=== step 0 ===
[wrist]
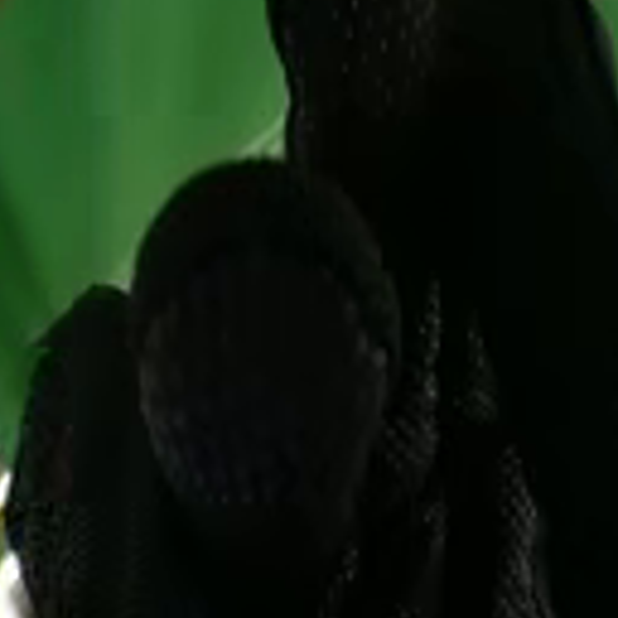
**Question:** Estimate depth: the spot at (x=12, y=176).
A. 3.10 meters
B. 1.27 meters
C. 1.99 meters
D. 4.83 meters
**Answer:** B.

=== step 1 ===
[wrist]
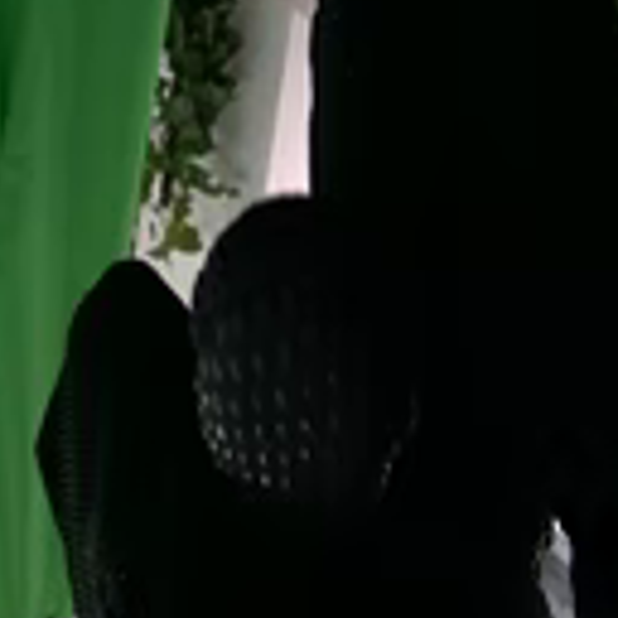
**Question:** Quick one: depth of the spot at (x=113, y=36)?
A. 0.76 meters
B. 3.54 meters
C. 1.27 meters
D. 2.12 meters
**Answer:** C.

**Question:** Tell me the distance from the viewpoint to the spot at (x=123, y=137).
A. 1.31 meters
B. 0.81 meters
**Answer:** A.

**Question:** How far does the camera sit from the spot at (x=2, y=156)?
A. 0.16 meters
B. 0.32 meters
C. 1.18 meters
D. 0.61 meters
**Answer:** C.

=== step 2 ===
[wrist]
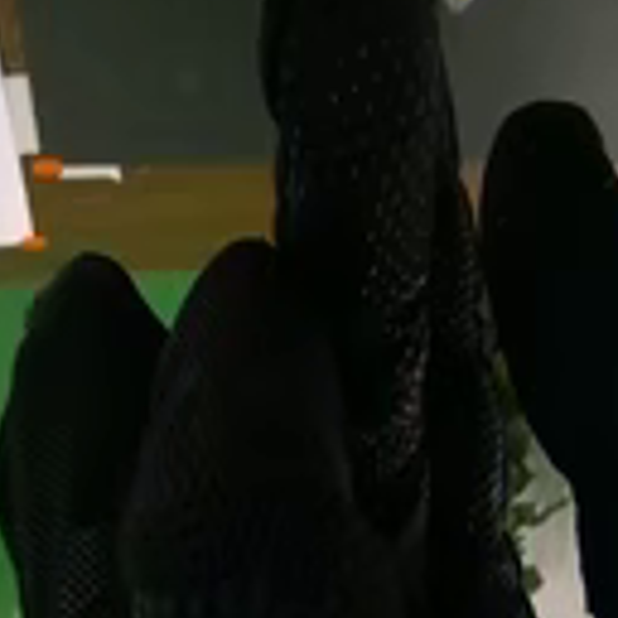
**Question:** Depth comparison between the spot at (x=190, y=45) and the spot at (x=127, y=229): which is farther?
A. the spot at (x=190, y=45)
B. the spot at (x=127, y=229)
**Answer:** B.

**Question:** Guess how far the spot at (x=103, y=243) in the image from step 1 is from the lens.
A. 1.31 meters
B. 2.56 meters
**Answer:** A.

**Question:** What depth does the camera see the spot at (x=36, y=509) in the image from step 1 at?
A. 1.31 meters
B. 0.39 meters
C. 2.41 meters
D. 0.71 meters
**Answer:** A.

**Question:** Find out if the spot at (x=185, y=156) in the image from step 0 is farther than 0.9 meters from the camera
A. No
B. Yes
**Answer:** B.

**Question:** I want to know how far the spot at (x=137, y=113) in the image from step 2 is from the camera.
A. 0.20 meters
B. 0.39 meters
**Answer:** A.

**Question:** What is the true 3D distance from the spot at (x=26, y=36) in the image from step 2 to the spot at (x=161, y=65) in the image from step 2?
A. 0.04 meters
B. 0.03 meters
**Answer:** A.

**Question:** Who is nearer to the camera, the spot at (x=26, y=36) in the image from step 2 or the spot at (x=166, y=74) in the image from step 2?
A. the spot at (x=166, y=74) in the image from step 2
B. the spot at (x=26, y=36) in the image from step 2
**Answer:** B.

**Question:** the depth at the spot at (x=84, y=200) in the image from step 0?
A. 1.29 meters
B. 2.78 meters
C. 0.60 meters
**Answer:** A.

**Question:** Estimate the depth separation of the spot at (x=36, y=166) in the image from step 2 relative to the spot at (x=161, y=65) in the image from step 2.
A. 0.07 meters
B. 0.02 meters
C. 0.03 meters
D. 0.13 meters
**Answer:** C.

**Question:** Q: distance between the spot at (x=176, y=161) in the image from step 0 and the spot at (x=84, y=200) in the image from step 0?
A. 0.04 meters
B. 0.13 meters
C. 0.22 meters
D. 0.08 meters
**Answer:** C.

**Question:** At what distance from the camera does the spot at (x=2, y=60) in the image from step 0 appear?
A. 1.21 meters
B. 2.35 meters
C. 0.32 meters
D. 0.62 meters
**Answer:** A.

